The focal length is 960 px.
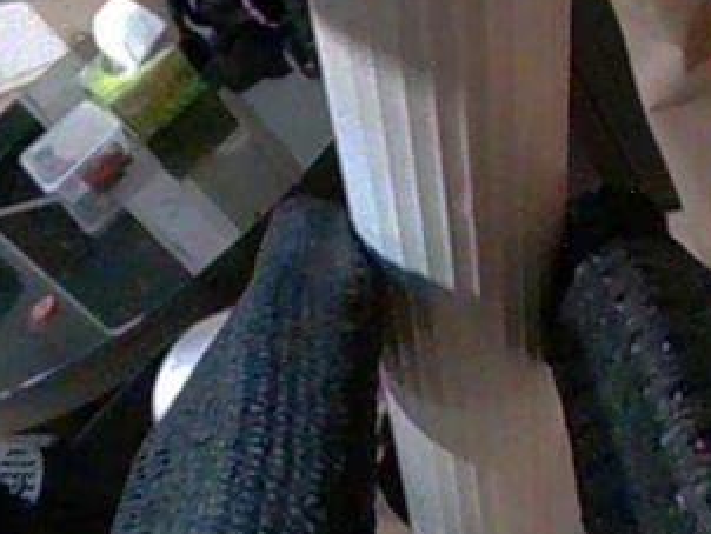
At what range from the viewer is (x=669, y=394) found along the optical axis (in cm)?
6.8

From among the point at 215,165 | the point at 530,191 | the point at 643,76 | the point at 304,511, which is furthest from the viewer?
the point at 215,165

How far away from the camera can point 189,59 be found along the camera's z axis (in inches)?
41.55

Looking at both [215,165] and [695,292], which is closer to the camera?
[695,292]

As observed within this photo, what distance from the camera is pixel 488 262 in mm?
88

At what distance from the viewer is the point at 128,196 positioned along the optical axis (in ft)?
3.394

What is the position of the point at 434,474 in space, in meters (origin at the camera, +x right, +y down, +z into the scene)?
(0.010, 0.025, 0.120)

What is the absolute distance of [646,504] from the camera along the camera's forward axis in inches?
2.61

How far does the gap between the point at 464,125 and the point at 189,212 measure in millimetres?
872

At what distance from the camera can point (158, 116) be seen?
1.043m

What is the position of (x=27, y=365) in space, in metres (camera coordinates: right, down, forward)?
(-0.298, 0.087, 0.889)

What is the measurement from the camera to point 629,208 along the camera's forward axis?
0.314 ft

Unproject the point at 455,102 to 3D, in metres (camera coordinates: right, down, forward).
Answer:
(0.008, -0.013, 0.075)

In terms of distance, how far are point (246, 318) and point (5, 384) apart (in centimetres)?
87.1

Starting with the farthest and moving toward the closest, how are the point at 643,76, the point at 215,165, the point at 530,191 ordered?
the point at 215,165 > the point at 643,76 > the point at 530,191

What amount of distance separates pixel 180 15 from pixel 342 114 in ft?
3.477

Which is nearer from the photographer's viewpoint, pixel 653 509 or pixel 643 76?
pixel 653 509

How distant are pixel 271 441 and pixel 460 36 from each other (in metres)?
0.032

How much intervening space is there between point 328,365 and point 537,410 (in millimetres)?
44

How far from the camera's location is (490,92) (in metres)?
0.075

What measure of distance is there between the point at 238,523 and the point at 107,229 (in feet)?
3.244

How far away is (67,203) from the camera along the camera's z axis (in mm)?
1039
